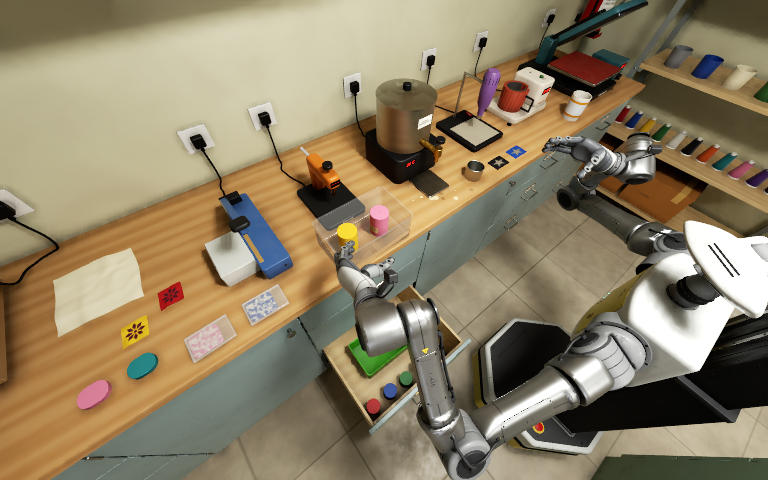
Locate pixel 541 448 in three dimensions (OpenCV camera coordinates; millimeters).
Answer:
(625, 827, 1145)

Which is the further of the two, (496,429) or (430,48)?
(430,48)

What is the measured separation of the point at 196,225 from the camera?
956 millimetres

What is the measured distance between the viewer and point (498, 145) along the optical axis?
126.0cm

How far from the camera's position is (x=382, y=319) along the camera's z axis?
47.8 cm

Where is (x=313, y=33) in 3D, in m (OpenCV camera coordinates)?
(-0.236, -0.691, 0.966)

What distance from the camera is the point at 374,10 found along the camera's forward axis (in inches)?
41.12

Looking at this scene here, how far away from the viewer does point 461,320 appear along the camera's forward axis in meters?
1.68

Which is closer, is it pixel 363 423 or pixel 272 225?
pixel 272 225

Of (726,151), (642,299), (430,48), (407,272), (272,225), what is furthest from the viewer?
(726,151)

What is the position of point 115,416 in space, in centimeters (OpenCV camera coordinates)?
(-59.6, 39.2, 64.1)

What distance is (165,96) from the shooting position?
2.719 ft

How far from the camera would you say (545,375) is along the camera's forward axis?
0.66 meters

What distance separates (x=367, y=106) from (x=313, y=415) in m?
1.48

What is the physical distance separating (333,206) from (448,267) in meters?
0.87

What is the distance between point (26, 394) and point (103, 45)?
83.2 centimetres

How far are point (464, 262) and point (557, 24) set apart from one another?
1632 millimetres

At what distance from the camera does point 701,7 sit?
1.67m

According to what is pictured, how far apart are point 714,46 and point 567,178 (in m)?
1.01

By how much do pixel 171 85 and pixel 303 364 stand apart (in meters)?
1.05

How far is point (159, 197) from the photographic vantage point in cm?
100.3

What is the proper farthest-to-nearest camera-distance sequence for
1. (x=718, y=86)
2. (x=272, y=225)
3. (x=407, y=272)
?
(x=718, y=86) > (x=407, y=272) > (x=272, y=225)

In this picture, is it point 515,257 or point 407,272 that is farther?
point 515,257
